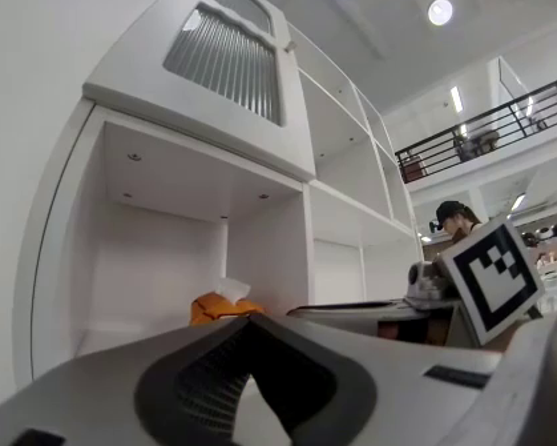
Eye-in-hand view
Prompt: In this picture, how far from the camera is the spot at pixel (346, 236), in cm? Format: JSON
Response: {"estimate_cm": 67.0}

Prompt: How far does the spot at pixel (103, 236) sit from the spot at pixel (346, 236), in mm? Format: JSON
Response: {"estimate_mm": 665}

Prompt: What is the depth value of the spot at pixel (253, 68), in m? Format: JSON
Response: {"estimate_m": 0.277}

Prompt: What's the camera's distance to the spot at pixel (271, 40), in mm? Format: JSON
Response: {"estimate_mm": 337}

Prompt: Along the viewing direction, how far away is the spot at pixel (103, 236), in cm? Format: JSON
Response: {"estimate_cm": 26.8}

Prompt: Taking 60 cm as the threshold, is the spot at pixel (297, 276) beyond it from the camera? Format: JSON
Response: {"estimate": false}

